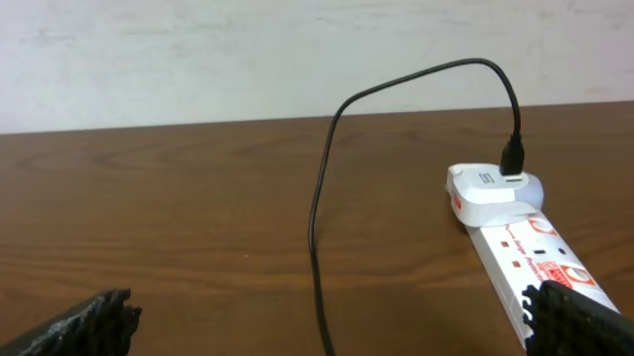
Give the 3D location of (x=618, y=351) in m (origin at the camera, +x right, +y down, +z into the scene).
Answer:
(0.049, 0.028, 0.065)

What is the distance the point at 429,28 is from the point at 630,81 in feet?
1.030

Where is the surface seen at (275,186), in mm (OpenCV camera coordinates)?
(-46, 9, 457)

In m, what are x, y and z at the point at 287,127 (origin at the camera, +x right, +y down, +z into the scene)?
(-0.043, -0.074, 0.593)

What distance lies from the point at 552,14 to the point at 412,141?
260 mm

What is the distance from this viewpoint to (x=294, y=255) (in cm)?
35.7

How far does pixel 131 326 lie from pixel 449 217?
1.115 ft

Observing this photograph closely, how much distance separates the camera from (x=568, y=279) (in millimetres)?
277

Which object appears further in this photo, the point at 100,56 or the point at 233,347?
the point at 100,56

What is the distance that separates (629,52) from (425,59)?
0.288m

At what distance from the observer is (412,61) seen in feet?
1.885

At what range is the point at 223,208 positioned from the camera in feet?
1.406

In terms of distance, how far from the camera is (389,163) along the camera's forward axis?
483mm

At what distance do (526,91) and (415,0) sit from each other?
21.7 centimetres

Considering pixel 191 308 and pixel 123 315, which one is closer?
pixel 123 315

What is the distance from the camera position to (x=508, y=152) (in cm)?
33.0

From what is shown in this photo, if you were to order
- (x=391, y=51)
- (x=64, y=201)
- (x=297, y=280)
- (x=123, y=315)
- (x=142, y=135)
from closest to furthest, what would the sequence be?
1. (x=123, y=315)
2. (x=297, y=280)
3. (x=64, y=201)
4. (x=391, y=51)
5. (x=142, y=135)

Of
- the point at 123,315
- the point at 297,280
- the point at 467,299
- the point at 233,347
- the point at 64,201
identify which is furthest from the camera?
the point at 64,201

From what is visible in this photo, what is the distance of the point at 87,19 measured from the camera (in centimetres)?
55.7

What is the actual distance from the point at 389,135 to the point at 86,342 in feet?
1.647

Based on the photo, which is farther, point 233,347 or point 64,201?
point 64,201

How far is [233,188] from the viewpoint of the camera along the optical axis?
0.461m

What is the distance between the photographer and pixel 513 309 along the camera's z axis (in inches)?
10.86
